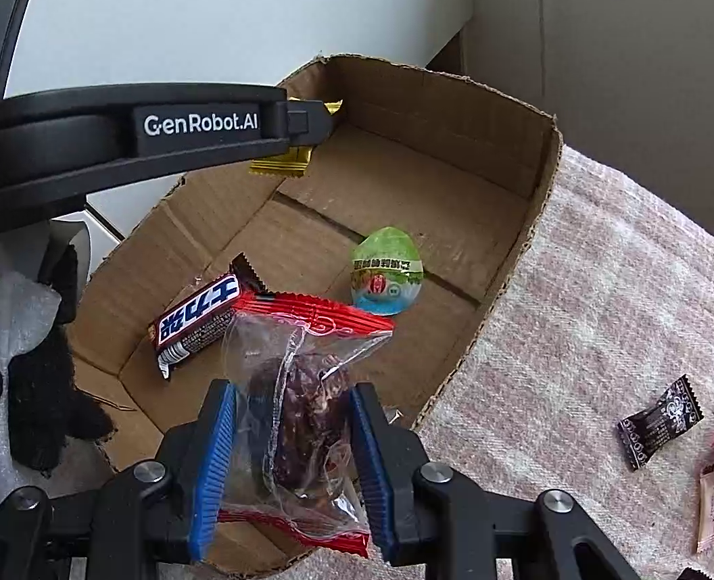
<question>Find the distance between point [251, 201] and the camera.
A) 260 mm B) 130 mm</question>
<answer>A</answer>
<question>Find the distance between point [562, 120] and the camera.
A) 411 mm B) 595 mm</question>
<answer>B</answer>
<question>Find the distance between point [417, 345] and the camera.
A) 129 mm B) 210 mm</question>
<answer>B</answer>
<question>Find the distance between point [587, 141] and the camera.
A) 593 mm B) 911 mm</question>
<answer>A</answer>
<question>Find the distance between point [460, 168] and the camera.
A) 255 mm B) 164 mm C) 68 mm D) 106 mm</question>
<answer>A</answer>
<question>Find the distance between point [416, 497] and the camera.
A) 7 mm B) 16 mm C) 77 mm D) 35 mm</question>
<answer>C</answer>
